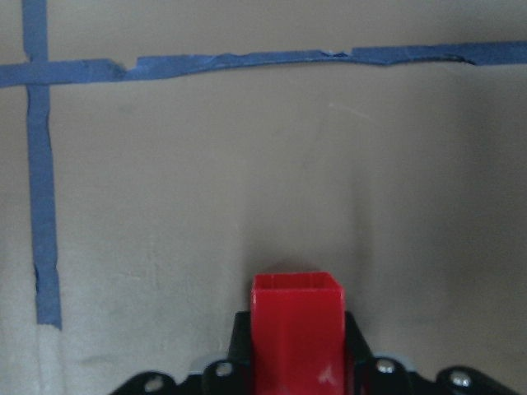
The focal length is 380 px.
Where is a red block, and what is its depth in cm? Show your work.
Position in the image: (297, 308)
Endpoints: (251, 333), (343, 333)
Span in pixels = 343 - 251 = 92 px
True span ≈ 3.2 cm
Distance = focal length × true span / span in pixels = 380 × 3.2 / 92 = 13.2 cm
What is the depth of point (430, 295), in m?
0.162
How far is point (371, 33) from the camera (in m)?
0.162
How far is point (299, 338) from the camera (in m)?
0.131
